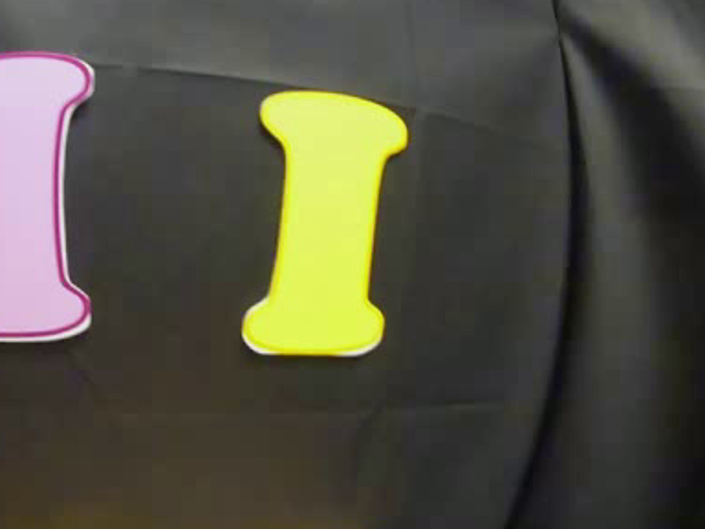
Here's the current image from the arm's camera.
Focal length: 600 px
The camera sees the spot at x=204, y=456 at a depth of 23.2 inches.
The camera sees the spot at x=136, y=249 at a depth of 21.1 inches.
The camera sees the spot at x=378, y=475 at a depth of 27.4 inches.
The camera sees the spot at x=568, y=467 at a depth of 30.7 inches.
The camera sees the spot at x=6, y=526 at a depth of 20.1 inches.
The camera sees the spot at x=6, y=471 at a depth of 19.7 inches.
